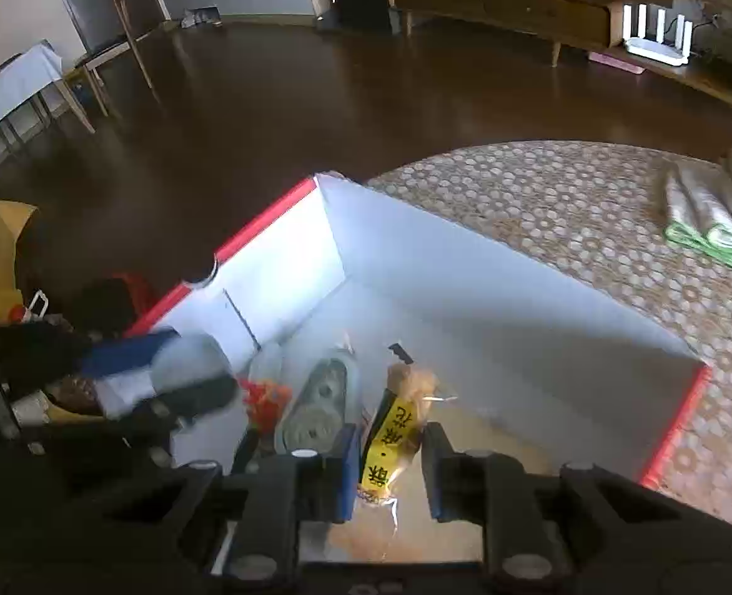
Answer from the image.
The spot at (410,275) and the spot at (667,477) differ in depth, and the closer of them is the spot at (667,477).
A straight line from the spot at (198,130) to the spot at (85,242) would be 30 inches long.
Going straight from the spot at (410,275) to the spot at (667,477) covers 9 inches.
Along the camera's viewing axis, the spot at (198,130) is 79 inches out.
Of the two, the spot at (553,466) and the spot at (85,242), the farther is the spot at (85,242).
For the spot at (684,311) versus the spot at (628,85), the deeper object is the spot at (628,85).
